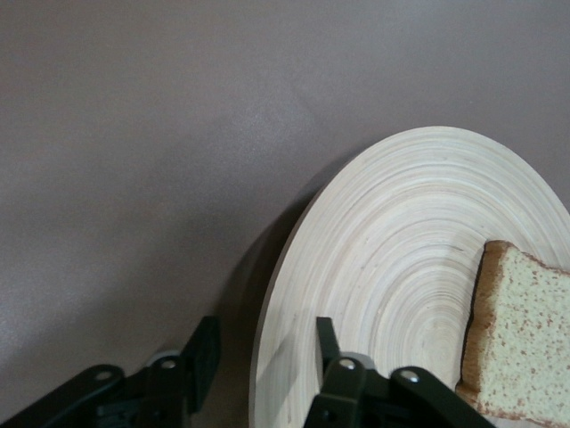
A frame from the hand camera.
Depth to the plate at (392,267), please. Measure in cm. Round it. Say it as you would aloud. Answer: twenty-two centimetres
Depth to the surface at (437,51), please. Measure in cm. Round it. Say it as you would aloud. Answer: thirty-one centimetres
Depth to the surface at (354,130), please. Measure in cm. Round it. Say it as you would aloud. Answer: twenty-five centimetres
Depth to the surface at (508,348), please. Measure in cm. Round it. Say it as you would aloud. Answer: twenty-three centimetres
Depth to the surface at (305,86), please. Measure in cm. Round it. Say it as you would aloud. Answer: twenty-three centimetres
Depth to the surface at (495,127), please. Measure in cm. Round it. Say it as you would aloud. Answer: thirty-three centimetres
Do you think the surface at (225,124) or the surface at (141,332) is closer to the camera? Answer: the surface at (141,332)
